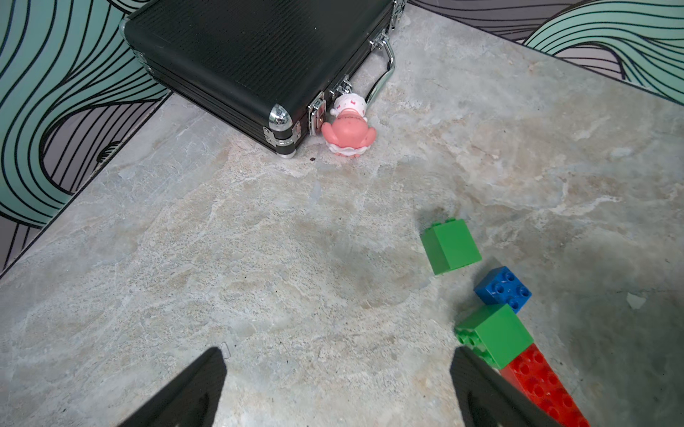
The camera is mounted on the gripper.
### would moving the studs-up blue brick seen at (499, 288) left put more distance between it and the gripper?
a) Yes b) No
b

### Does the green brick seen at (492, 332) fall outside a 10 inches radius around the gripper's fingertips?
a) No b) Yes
a

